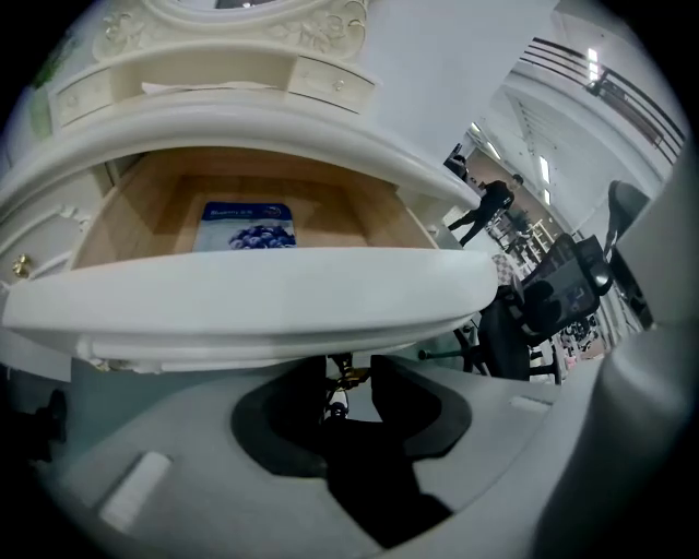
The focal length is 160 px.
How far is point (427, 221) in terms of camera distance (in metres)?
0.268

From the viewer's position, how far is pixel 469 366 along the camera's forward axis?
0.833 m

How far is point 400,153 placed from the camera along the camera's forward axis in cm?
13.1

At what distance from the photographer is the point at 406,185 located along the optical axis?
153 millimetres

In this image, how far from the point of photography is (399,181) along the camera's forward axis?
0.147 meters

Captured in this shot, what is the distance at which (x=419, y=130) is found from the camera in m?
0.498

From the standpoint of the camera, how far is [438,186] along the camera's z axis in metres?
0.171

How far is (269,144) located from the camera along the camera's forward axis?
0.306 feet

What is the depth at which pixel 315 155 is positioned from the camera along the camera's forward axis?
0.109m
